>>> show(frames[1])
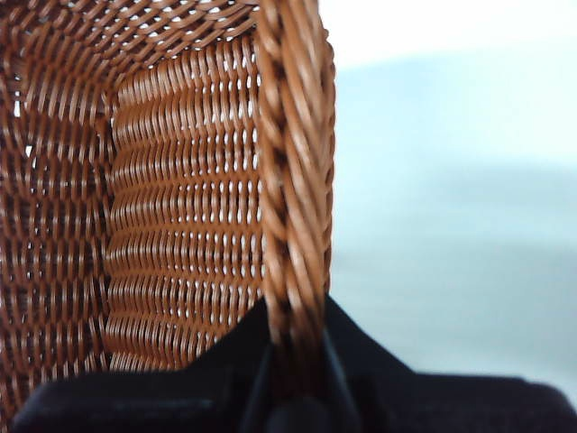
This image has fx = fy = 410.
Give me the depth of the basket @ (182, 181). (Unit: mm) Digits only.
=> 215
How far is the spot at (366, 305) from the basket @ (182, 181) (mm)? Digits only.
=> 154
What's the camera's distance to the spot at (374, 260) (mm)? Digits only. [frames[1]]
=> 292
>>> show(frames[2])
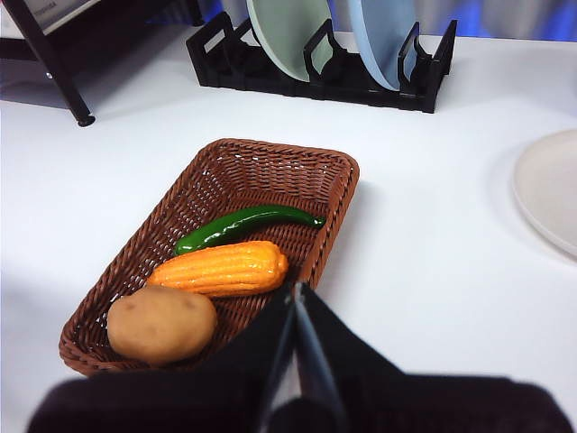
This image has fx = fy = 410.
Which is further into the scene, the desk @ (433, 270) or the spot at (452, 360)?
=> desk @ (433, 270)
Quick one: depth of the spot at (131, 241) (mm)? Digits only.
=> 398
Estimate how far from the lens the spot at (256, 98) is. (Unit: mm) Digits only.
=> 670
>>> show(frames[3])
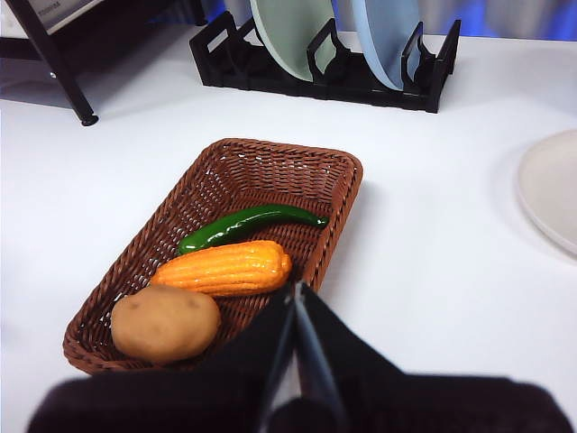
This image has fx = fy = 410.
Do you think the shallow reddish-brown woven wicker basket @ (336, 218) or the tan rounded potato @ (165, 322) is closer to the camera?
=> tan rounded potato
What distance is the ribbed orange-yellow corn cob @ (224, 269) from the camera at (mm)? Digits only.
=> 367
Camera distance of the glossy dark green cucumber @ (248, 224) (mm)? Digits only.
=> 427
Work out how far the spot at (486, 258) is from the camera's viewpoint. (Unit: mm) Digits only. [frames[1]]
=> 261
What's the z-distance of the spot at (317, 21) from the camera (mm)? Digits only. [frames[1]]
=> 96
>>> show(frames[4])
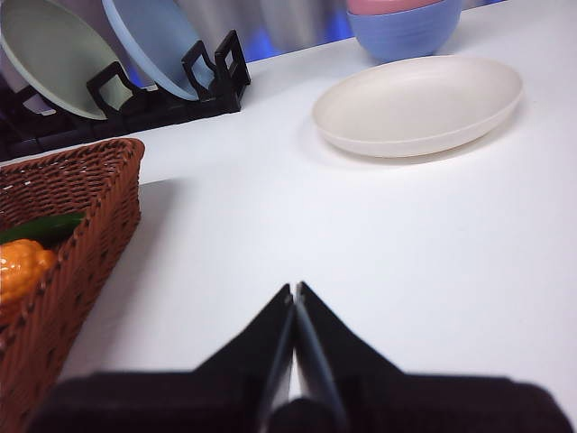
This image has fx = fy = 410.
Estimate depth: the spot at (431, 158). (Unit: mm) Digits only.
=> 357
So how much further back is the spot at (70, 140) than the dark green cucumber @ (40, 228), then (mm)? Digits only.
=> 260
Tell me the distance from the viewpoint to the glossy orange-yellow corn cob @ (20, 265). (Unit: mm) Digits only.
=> 265
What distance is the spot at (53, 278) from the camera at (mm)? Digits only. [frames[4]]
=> 232
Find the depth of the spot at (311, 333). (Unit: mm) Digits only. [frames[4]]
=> 95
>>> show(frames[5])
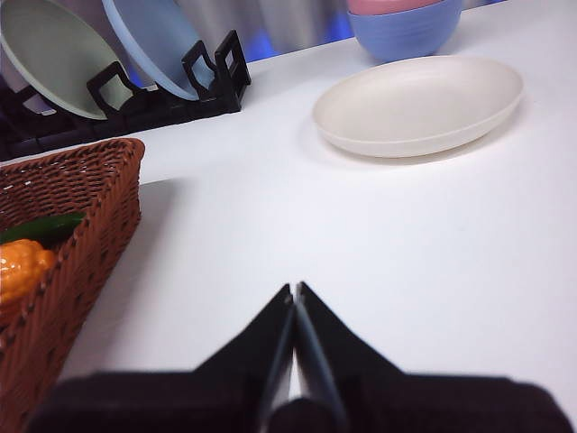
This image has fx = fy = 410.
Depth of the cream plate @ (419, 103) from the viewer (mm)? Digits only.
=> 441
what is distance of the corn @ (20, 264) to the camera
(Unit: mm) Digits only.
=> 265
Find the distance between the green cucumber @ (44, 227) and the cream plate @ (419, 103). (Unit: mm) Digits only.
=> 381
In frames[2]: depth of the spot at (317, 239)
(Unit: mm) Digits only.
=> 372
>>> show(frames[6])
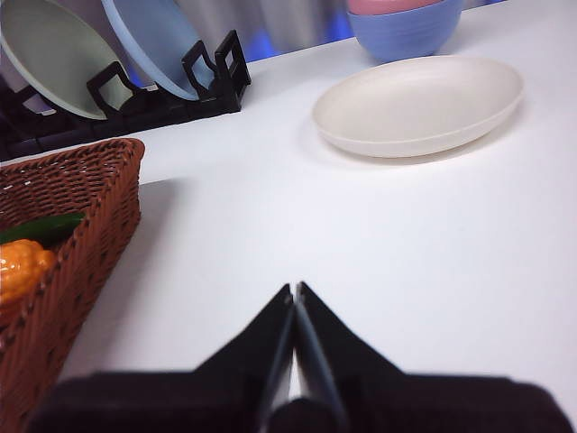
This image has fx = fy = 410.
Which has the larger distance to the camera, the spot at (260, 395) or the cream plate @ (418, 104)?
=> cream plate @ (418, 104)
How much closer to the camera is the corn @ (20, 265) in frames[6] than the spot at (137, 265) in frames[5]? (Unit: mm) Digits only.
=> 69
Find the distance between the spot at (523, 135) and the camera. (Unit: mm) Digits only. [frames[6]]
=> 352
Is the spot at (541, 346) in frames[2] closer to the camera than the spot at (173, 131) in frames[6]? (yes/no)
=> Yes
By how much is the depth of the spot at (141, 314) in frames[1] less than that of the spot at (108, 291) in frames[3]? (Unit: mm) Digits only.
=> 135
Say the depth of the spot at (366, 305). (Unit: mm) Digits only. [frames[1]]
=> 285
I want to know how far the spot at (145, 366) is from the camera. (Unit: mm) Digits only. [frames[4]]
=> 251
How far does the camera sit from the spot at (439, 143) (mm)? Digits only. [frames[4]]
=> 337
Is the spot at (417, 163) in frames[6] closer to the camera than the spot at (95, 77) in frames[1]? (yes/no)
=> No
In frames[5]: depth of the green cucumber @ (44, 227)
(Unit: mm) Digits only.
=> 341
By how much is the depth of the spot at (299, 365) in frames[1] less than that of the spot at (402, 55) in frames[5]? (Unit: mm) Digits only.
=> 424
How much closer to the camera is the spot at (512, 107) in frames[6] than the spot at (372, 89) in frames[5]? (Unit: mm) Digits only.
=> 142
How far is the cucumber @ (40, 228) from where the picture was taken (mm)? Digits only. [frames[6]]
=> 340
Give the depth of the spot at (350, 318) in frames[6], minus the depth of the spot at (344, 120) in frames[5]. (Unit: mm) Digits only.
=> -201
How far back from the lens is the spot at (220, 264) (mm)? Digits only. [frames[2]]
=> 369
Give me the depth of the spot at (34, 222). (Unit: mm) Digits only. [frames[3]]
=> 540
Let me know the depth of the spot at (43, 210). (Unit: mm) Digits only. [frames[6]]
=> 401
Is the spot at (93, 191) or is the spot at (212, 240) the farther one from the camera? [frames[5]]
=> spot at (93, 191)
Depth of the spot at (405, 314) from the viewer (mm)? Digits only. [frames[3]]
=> 381
